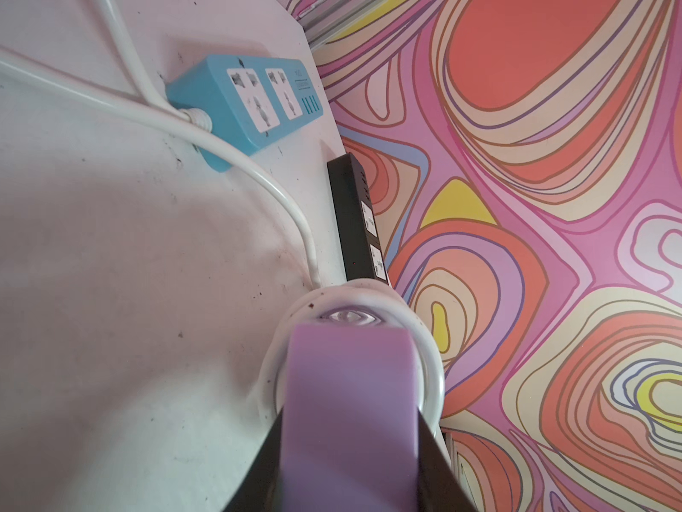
depth of pixel [643, 59] relative to pixel [38, 292], how much more
I need it in cm. Tell me briefly. Just about 26.7 cm.
What's the camera depth reading for pixel [631, 447] in cm? Tell me briefly. 47.0 cm, roughly.
Does the camera see pixel [470, 205] from a shorter distance than pixel [80, 444]? (Y/N) N
